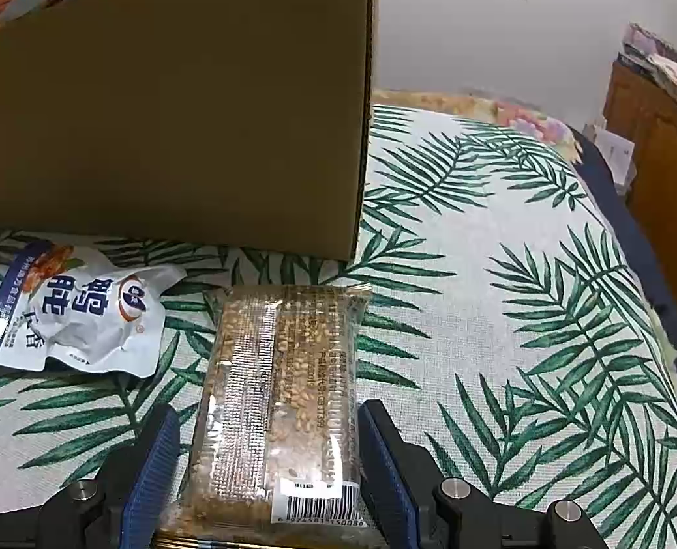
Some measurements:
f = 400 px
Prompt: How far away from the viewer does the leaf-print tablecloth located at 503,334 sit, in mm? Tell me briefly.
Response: Measured from the camera, the leaf-print tablecloth located at 503,334 is 157 mm away.

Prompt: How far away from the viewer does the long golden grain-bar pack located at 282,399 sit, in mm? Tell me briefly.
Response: Measured from the camera, the long golden grain-bar pack located at 282,399 is 110 mm away.

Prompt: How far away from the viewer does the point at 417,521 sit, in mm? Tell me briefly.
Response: Measured from the camera, the point at 417,521 is 69 mm away.

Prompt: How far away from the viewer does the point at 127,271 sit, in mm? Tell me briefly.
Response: Measured from the camera, the point at 127,271 is 149 mm away.

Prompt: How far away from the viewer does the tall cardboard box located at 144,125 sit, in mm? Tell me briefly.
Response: Measured from the camera, the tall cardboard box located at 144,125 is 136 mm away.

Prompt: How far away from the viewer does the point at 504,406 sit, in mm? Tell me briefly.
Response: Measured from the camera, the point at 504,406 is 133 mm away.

